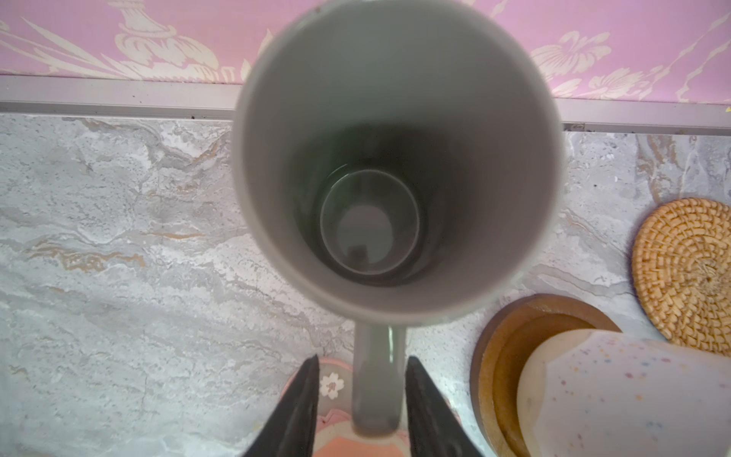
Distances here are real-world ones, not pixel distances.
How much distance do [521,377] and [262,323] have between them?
0.527 ft

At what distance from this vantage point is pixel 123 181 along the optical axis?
0.18m

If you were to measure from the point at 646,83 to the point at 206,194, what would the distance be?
343 mm

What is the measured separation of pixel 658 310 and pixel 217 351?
0.967 ft

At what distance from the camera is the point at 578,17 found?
15.2 centimetres

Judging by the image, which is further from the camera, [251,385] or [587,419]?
[251,385]

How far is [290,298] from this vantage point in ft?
0.56

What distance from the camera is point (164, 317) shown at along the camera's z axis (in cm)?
16.6

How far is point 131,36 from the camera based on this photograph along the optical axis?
0.553 ft

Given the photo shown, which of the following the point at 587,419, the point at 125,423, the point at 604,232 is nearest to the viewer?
the point at 587,419

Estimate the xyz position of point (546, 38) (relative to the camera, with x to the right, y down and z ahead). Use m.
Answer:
(0.119, -0.112, 0.165)

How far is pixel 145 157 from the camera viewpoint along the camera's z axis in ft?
0.59

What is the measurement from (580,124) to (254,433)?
0.32 metres

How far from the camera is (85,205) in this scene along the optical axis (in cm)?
17.4

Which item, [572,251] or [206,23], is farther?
[572,251]

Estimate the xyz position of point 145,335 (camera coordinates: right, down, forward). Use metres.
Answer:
(-0.139, 0.066, 0.164)

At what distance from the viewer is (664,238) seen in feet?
0.59
